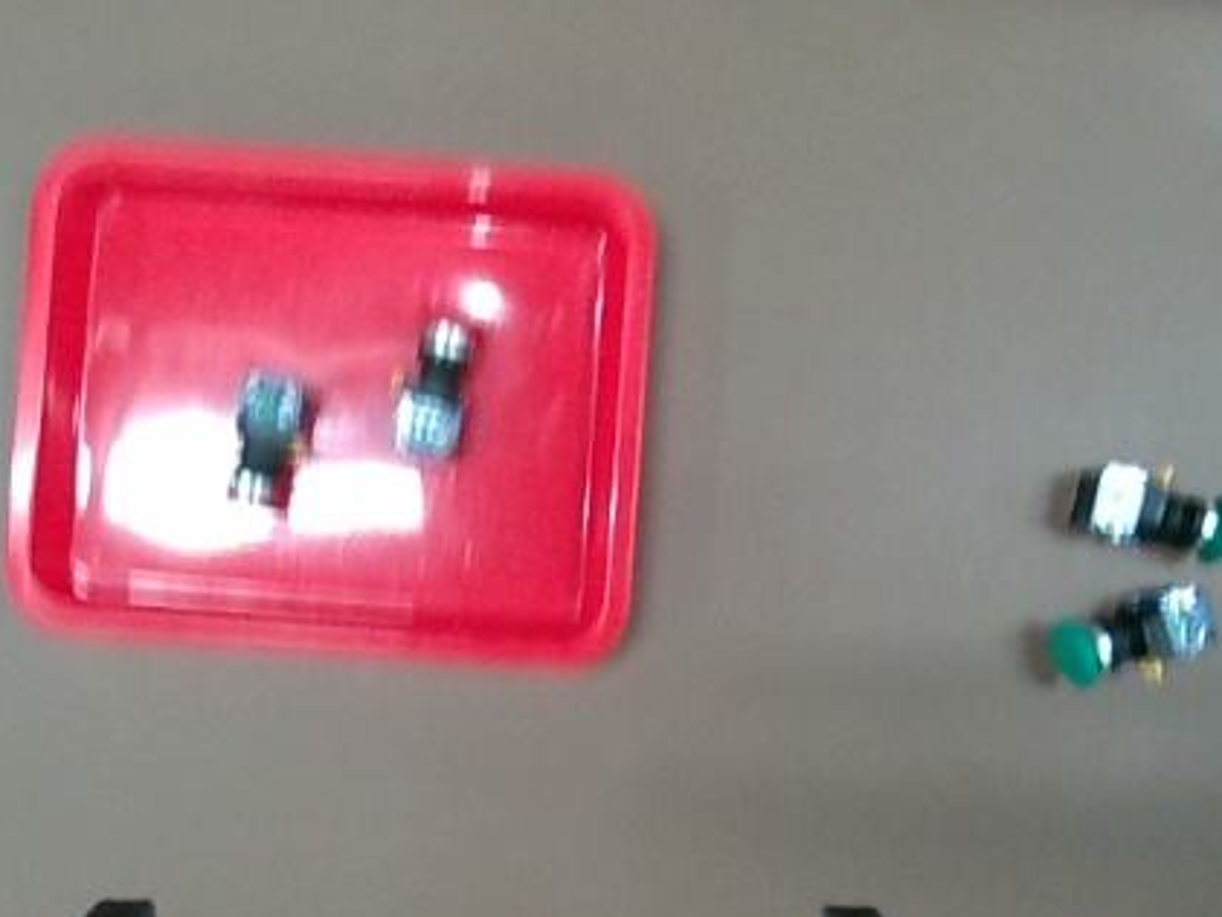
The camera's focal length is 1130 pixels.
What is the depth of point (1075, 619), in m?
0.630
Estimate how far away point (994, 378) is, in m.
0.631
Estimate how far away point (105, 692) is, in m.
0.625
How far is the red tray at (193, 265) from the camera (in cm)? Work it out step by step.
Actual size ≈ 33.2 cm
Edges: (21, 379), (640, 422)
Size in pixels = √((640 - 21)² + (422 - 379)²) = 620 px
Distance from the camera = focal length · actual size / size in pixels = 1130 · 33.2 / 620 = 60.5 cm
